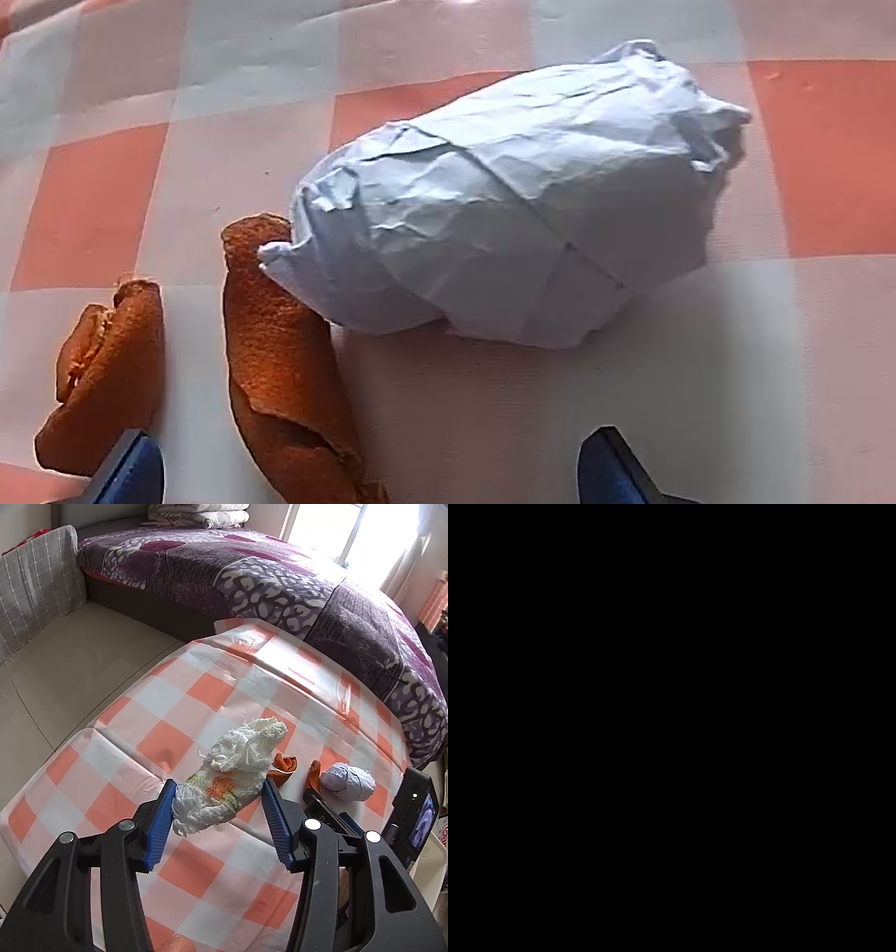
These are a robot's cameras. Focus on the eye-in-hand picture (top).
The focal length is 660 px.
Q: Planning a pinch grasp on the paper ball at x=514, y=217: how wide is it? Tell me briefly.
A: Approximately 0.05 metres.
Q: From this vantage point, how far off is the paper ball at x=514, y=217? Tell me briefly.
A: The camera is 0.10 metres from the paper ball at x=514, y=217.
